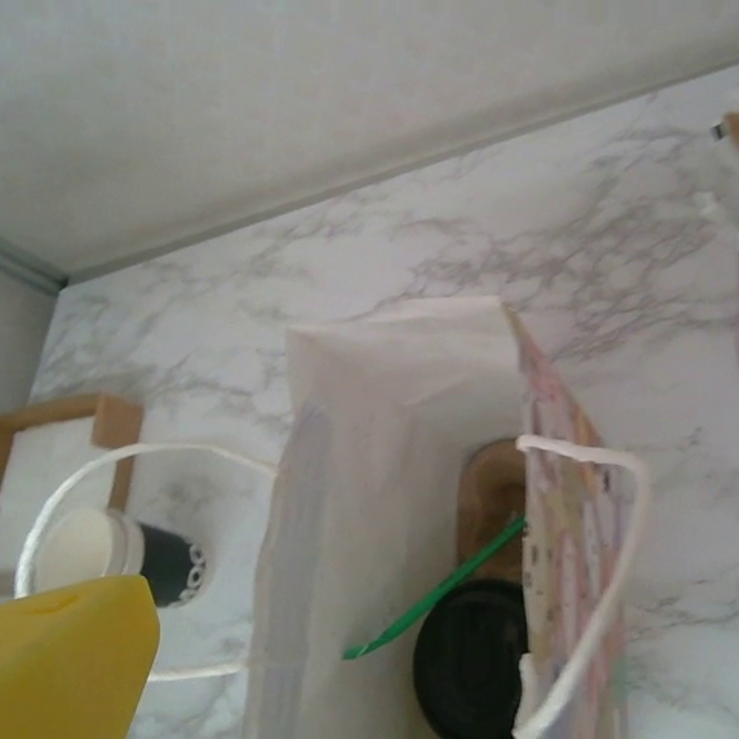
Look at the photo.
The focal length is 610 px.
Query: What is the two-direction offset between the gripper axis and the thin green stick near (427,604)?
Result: 1.5 centimetres to the left; 18.7 centimetres down
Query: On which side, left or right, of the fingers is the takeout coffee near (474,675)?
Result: right
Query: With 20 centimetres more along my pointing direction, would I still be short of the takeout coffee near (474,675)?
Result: no
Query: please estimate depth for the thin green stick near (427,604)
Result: ~33.9 centimetres
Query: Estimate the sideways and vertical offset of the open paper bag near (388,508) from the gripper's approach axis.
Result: 4.0 centimetres to the left; 15.6 centimetres down
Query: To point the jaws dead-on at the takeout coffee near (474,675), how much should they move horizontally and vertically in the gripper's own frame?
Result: 1.1 centimetres to the right; 20.5 centimetres down
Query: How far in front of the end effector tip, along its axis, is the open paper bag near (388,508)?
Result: ~23.1 centimetres
